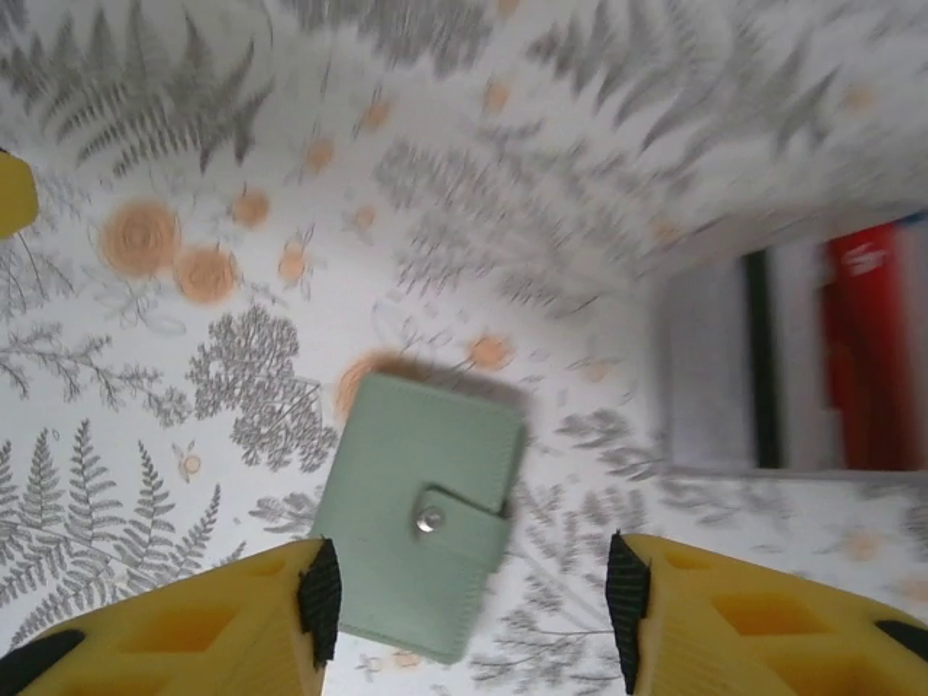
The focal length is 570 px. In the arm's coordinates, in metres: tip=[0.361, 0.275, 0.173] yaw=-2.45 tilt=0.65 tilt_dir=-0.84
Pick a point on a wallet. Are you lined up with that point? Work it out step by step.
Wallet: pixel (413, 514)
Spot straight below the gripper: (484, 508)
Gap right in the picture: about -0.029 m
Gap up in the picture: about -0.002 m
Picture right, in the arm's axes = (cos(yaw), sin(yaw)) = (cos(-2.45), sin(-2.45)) = (-0.770, -0.638)
Picture up, in the arm's axes = (-sin(yaw), cos(yaw)) = (0.638, -0.770)
Move = gap right * picture right + gap up * picture up = -0.029 * (-0.770, -0.638) + (-0.002) * (0.638, -0.770) = (0.021, 0.020) m
New position = tip + move = (0.361, 0.275) + (0.021, 0.020) = (0.382, 0.295) m
Length of the move = sqrt(0.021^2 + 0.020^2) = 0.029 m
Lined up (within 0.02 m)? 0.029 >= 0.02, so no
